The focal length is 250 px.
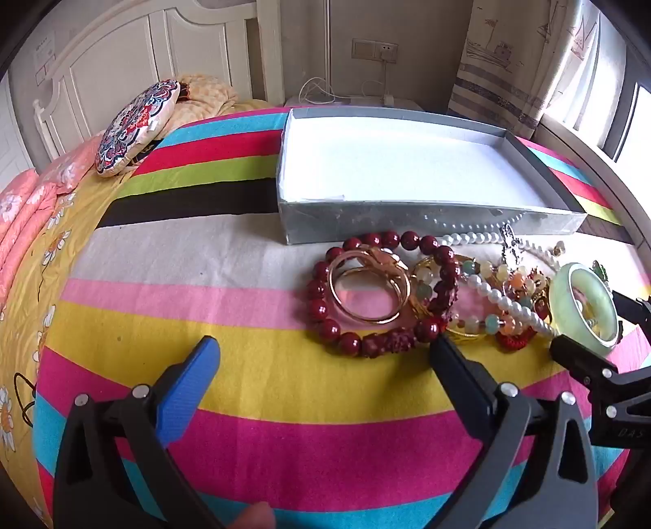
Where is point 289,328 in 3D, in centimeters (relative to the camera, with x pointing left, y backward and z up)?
(1.7, -12.2, -3.0)

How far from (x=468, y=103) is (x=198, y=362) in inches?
34.31

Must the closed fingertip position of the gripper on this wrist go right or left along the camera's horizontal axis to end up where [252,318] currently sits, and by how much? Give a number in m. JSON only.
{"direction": "left", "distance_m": 0.037}

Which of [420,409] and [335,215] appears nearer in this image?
[420,409]

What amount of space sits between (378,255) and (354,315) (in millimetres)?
32

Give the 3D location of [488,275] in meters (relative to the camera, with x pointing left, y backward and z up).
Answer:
(-0.096, -0.125, -0.004)

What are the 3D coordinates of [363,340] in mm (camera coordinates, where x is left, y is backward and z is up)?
(-17, -105, -32)

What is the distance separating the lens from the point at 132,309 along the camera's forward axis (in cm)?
12.5

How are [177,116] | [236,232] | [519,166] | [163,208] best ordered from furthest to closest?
[177,116] > [519,166] > [163,208] > [236,232]

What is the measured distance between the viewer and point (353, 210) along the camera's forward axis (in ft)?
0.433

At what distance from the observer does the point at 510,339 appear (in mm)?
108

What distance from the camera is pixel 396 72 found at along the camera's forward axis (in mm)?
732

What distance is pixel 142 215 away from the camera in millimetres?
180

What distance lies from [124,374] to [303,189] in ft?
0.582

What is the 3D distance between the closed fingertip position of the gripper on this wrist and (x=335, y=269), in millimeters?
35

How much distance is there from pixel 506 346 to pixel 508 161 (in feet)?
0.847

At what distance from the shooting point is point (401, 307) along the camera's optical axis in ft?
0.400

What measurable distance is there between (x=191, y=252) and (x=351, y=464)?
0.155 metres

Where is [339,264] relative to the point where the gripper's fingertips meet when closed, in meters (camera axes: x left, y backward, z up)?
(-0.008, -0.003, 0.037)

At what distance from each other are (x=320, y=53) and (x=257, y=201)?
0.869 metres

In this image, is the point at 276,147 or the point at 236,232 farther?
the point at 276,147

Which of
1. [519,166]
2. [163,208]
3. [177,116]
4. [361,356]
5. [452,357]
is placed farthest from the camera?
[177,116]

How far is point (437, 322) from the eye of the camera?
0.339 feet

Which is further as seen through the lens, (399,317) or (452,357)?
(399,317)

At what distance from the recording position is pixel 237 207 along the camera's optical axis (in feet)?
0.583

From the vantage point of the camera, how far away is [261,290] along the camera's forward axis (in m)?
0.135

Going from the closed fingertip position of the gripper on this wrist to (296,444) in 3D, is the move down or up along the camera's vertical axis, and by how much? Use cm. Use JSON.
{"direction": "down", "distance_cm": 4.1}
